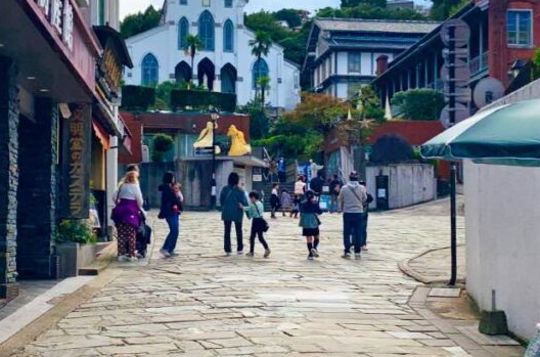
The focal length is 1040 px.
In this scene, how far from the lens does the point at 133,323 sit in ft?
37.0

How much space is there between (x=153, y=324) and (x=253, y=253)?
29.0 feet

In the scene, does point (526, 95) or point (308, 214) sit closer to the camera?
point (526, 95)

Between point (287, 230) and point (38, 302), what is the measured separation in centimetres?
1581

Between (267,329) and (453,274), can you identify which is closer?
(267,329)

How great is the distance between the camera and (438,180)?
137 ft

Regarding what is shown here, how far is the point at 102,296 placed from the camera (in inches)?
541

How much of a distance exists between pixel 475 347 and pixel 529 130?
3.96 metres

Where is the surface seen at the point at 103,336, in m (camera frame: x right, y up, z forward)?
(-1.68, -1.59, 10.57)

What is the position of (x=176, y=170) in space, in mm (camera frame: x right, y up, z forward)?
(-3887, 343, 43003)

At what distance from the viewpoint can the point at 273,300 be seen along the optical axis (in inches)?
517

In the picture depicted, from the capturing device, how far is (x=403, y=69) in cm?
5737

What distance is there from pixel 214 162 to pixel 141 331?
1150 inches

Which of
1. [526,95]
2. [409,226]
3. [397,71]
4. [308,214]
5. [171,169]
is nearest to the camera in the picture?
[526,95]

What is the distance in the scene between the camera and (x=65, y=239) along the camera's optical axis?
16746mm

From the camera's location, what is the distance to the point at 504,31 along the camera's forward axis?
40673 millimetres

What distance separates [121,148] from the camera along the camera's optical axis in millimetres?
32030

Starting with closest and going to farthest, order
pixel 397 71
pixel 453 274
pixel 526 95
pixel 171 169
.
pixel 526 95, pixel 453 274, pixel 171 169, pixel 397 71

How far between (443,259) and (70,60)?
8.97 metres

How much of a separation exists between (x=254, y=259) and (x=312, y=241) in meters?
1.19

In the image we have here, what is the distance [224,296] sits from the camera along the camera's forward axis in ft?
44.0

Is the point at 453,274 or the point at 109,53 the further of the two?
the point at 109,53

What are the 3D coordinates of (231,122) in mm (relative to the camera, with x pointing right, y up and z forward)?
(-1990, 2917, 53609)
